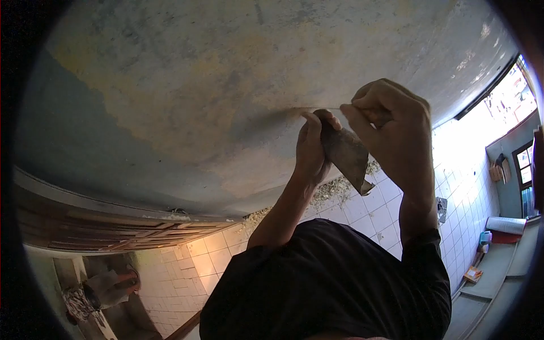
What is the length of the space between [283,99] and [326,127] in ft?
0.28

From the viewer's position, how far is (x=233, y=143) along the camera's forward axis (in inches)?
12.31

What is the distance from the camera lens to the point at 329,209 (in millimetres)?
1464

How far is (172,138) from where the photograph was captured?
218mm

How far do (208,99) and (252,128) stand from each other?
0.371 feet

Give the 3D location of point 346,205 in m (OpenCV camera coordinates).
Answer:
(0.595, 0.314, 1.447)

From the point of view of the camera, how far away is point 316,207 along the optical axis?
1.47m

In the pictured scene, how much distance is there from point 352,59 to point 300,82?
9.0cm

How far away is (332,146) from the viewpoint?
10.70 inches

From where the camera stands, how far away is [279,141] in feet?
1.25

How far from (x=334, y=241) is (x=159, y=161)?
14.80 inches

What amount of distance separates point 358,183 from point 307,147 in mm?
104

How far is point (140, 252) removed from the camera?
140.7 centimetres

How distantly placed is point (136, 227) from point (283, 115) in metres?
0.61

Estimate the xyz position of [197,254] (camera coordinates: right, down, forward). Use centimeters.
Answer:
(-77.1, 79.4, 139.0)

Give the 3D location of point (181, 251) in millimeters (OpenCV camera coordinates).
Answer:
(-975, 814, 1416)

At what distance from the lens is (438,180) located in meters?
1.43

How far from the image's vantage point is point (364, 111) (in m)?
0.17
